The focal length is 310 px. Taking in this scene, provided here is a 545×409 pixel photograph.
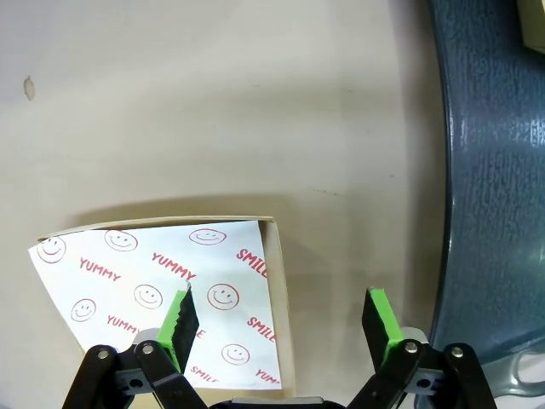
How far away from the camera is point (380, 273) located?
0.157 m

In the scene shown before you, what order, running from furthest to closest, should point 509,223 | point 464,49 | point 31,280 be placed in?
point 31,280
point 509,223
point 464,49

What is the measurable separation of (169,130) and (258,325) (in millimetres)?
113

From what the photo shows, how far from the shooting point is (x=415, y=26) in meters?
0.120

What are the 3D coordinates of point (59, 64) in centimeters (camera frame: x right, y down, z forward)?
(-12.3, -8.3, 13.0)

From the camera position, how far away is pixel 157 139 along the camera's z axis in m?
0.141

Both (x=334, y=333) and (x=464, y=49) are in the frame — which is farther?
(x=334, y=333)

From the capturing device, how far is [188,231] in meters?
0.143

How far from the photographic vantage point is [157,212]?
151 mm

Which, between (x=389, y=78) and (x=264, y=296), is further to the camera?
(x=264, y=296)

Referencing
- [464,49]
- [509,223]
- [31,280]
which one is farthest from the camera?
[31,280]

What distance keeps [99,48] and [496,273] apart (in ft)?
0.843

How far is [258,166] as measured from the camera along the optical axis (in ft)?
0.468

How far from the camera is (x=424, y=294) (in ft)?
0.528

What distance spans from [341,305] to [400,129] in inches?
3.83

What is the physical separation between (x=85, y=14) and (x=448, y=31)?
19.0 centimetres

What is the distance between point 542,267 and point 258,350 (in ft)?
0.636

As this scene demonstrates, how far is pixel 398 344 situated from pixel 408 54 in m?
0.125

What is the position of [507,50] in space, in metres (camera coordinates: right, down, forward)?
(0.124, -0.086, 0.116)

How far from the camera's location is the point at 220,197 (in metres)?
0.148

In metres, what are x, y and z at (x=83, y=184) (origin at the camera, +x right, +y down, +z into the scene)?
(-0.107, -0.015, 0.149)

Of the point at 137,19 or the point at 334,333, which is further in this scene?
the point at 334,333

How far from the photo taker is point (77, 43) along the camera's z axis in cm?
12.6
